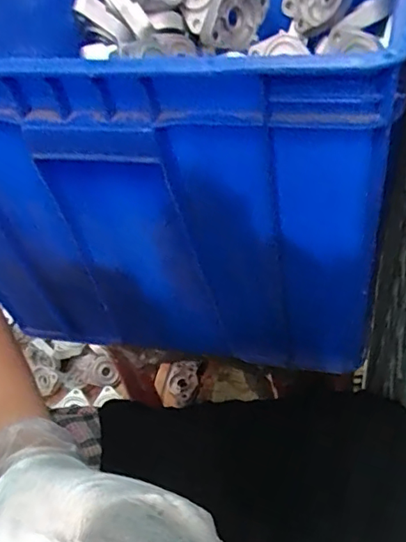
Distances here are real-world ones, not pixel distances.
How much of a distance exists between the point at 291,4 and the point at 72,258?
46.2 cm

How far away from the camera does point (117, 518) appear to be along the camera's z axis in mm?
199

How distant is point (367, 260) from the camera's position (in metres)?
0.413

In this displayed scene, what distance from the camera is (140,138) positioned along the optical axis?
0.390 m

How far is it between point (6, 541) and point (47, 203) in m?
0.294

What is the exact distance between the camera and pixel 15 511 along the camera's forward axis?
235 millimetres

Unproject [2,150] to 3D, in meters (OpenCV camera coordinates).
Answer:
(-0.146, -0.078, 0.441)

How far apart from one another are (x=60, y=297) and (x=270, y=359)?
22.2 cm

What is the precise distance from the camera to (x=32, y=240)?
50.1cm

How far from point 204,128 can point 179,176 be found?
4.4 cm

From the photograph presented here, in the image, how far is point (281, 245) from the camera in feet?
1.405

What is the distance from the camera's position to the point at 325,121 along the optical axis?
0.345 meters

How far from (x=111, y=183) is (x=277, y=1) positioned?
459 mm

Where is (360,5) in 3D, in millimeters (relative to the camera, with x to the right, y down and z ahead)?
(205, -312, 747)

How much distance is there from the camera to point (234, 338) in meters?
0.522

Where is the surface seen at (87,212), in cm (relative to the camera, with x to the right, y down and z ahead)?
(-9.0, -3.8, 46.0)

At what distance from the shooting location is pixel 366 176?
36.5 centimetres
